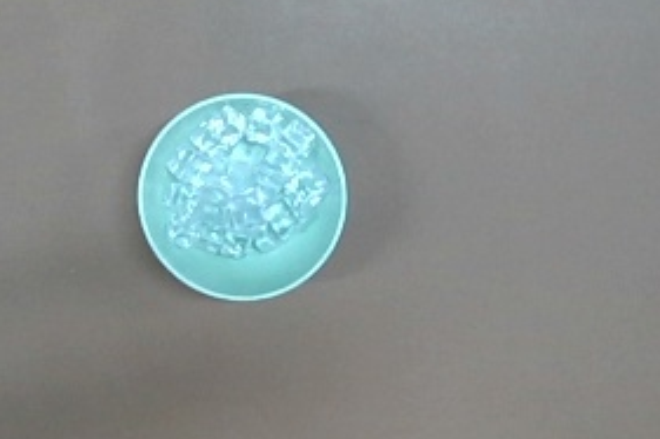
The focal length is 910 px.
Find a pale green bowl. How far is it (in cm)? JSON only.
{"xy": [266, 273], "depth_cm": 61.0}
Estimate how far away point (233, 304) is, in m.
0.652
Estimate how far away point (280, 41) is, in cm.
62.1
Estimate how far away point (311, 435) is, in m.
0.670
